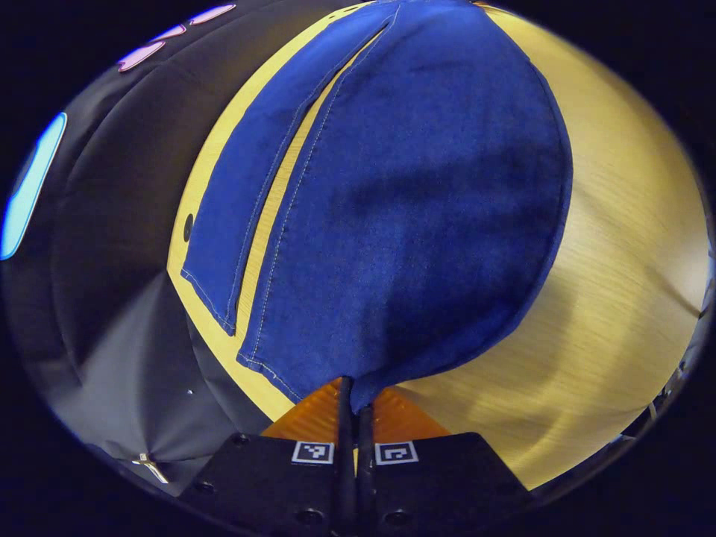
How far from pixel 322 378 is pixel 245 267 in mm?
150

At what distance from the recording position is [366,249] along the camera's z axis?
0.141 metres

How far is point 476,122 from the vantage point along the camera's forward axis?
101mm

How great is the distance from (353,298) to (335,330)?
1.10 inches

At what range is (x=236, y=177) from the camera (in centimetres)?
26.7

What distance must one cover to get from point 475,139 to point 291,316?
183 millimetres

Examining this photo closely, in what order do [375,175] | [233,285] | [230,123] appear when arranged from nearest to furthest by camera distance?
1. [375,175]
2. [233,285]
3. [230,123]

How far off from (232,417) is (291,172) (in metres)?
0.588

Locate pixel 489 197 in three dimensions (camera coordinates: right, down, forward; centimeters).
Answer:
(6.4, -4.0, 10.0)

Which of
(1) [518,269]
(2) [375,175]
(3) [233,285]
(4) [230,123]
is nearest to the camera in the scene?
(1) [518,269]

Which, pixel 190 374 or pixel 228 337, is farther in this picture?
pixel 190 374

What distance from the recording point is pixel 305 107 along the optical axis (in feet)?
0.666

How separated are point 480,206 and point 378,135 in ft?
0.301

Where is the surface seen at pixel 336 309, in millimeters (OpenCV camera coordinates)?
(-14, 30, 149)

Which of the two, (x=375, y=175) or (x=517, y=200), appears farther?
(x=375, y=175)

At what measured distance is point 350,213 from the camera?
150mm

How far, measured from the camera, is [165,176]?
0.394 meters

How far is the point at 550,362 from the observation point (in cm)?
7.8

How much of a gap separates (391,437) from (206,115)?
2.382 feet

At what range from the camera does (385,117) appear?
13.8 centimetres

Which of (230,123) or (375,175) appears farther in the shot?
(230,123)

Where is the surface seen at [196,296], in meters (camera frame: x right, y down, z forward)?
(-0.262, 0.050, 0.322)

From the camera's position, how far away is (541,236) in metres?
0.084
